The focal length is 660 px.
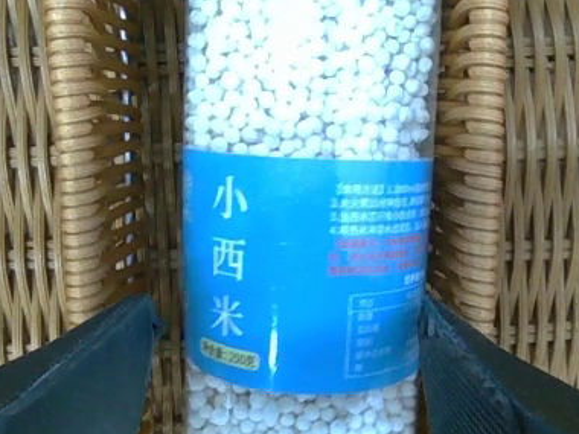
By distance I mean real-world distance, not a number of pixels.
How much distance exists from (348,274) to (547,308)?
9.3 centimetres

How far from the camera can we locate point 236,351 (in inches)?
5.54

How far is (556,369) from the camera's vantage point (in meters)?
0.200

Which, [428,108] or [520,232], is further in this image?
[520,232]

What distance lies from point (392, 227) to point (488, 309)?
0.028 metres

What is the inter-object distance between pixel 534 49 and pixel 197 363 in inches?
5.04

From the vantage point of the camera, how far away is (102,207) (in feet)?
0.481

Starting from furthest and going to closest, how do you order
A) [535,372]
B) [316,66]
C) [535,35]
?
1. [535,35]
2. [316,66]
3. [535,372]

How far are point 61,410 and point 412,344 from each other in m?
0.080

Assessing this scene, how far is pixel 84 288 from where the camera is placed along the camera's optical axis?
0.465 ft

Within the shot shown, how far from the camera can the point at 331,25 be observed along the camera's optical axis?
0.130m

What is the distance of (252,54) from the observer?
13.3 centimetres

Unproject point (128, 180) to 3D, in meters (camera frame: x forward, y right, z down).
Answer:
(0.170, -0.041, -0.009)

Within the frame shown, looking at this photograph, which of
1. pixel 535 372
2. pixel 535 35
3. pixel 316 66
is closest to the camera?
pixel 535 372

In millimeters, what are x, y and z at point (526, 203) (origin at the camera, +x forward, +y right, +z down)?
(193, 71, -4)

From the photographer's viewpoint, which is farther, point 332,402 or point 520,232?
point 520,232

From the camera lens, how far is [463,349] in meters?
0.106

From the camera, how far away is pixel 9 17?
18.5 centimetres

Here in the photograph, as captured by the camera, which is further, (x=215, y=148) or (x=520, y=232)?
(x=520, y=232)

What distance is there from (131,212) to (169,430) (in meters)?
0.073

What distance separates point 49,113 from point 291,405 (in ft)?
0.357

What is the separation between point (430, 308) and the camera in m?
0.132

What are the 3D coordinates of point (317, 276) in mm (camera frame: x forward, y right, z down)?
(134, 6, 12)
